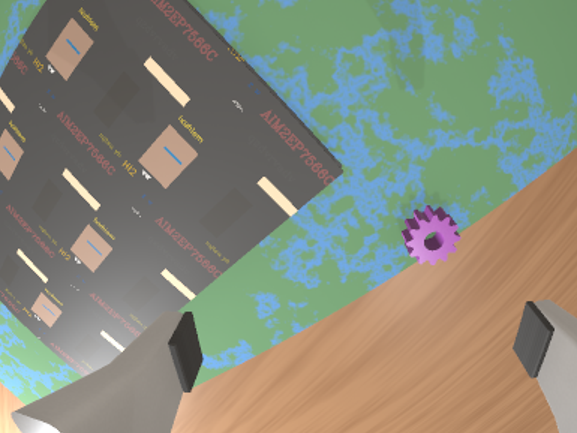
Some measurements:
Depth ordering question: pixel (140,328) in front of the book at pixel (123,161) relative to the camera? (Y/N)
=> N
Depth ordering question: the gear at pixel (433,243) in front of pixel (375,3) relative to the camera? (Y/N)
=> N
Depth ordering question: pixel (334,421) in front of pixel (24,96) relative to the camera? (Y/N)
=> N
How far is pixel (514,327) from me, looking through this camera (centimetres)? Leave out the unit.
=> 20.6
depth of pixel (144,303)
(Unit: centimetres) Leave out the unit.
=> 19.9
Could you estimate how far pixel (327,348) is from the camera (centimetres)? Leave out the unit.
=> 21.8
